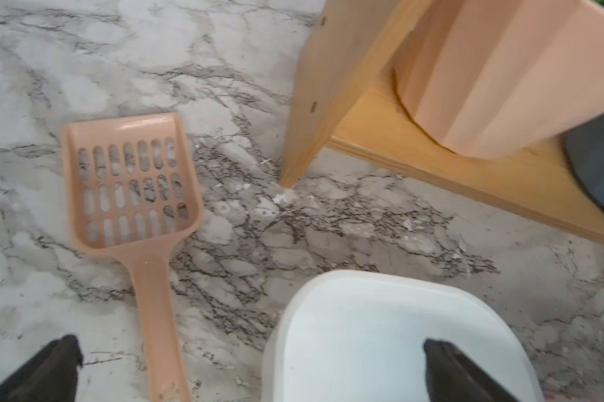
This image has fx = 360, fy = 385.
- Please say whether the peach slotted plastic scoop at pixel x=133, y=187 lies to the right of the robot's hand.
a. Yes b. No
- b
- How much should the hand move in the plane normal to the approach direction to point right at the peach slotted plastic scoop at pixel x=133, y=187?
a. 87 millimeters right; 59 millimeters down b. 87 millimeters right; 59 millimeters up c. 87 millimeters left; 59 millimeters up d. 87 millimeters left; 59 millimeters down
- d
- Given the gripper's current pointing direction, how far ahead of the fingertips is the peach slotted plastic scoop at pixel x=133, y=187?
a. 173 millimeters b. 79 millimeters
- a
